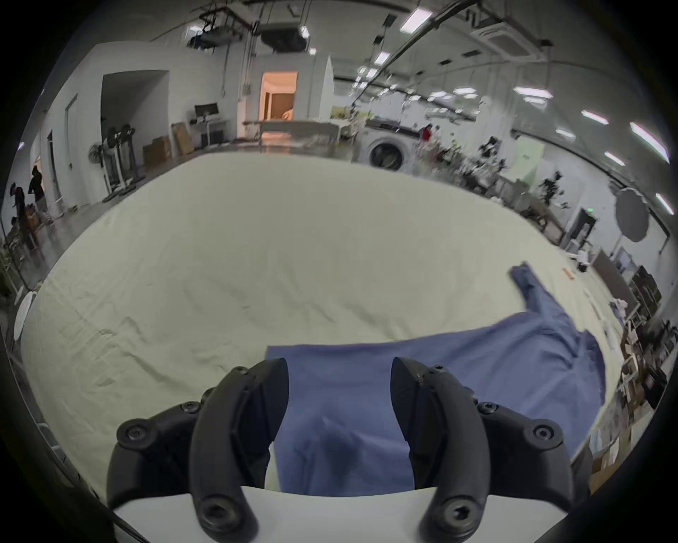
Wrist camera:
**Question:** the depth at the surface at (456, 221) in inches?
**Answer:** 20.6

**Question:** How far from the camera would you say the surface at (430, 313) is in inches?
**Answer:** 9.9

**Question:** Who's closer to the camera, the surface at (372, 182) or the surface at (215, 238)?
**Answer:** surface at (215, 238)

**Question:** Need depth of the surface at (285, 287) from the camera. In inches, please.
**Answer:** 9.7

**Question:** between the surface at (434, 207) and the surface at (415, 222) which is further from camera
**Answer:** surface at (434, 207)

